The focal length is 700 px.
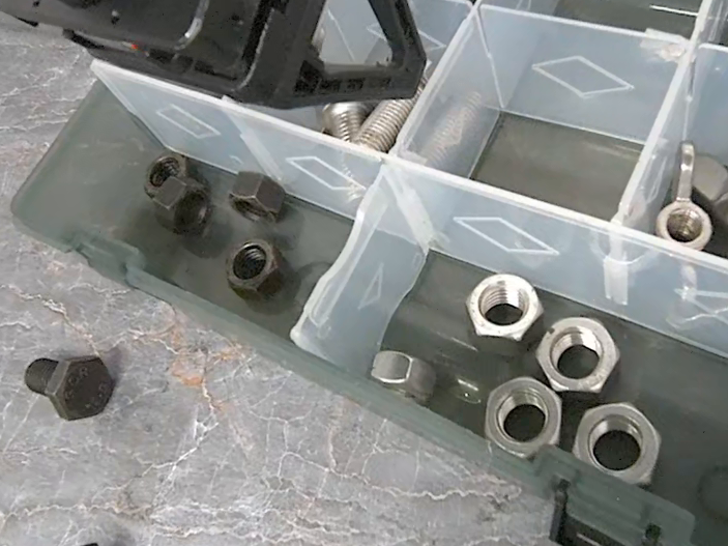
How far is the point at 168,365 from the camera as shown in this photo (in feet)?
0.946

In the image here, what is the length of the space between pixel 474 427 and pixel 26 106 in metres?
0.306

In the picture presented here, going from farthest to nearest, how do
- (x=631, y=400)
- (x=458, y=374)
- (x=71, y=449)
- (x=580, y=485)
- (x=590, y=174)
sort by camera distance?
(x=71, y=449) > (x=590, y=174) > (x=458, y=374) > (x=631, y=400) > (x=580, y=485)

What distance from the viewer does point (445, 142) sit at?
249 mm

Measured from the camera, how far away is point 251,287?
0.904ft

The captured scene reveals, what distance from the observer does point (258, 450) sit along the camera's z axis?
25.8 centimetres

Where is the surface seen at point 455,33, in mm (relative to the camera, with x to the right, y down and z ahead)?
(32, -76, 238)

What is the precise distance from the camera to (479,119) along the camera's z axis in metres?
0.270

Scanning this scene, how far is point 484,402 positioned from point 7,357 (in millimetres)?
215

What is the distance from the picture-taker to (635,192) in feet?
0.632

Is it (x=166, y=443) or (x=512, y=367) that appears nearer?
(x=512, y=367)

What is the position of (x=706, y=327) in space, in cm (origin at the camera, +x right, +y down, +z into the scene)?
(10.4, 1.5, 20.6)

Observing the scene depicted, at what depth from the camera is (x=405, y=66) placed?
22.0cm

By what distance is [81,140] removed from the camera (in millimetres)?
297

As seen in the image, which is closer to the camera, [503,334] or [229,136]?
[503,334]

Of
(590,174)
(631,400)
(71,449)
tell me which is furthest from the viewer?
(71,449)

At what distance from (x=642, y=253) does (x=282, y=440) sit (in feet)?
0.459

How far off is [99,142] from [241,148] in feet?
0.219

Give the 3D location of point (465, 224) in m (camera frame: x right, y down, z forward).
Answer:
(0.035, -0.015, 0.233)

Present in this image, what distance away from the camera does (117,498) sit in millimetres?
268

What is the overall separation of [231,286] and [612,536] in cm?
16.5

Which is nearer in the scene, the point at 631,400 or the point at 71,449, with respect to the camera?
the point at 631,400

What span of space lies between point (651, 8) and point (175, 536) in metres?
0.265
